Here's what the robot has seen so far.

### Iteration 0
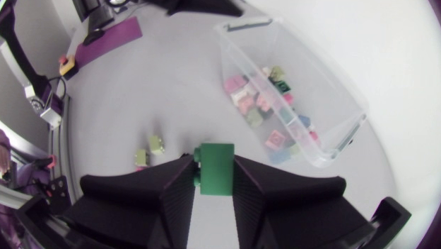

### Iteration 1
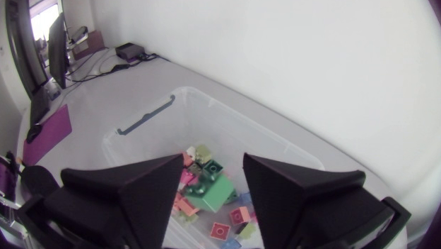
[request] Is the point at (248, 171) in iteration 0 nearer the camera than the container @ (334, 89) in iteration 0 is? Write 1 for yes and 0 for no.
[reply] 1
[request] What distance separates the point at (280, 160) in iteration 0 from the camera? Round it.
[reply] 28 cm
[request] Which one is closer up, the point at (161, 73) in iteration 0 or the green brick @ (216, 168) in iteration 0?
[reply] the green brick @ (216, 168) in iteration 0
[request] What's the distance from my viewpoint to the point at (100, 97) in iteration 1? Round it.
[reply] 53 cm
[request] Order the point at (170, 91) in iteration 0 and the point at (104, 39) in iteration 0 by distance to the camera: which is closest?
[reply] the point at (170, 91) in iteration 0
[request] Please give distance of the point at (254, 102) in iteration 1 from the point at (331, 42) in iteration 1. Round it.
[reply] 33 cm
